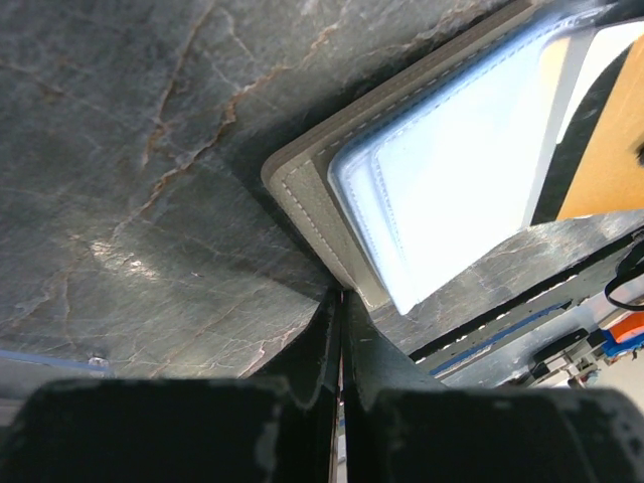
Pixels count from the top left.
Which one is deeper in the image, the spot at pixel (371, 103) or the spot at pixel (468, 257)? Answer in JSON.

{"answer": "spot at pixel (468, 257)"}

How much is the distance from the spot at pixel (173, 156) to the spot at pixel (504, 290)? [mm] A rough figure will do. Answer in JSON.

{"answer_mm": 218}

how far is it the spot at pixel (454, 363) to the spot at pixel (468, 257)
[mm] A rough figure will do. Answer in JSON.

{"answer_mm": 252}

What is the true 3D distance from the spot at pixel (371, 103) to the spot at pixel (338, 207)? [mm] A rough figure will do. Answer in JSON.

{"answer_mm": 26}

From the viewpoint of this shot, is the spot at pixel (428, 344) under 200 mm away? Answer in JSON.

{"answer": false}

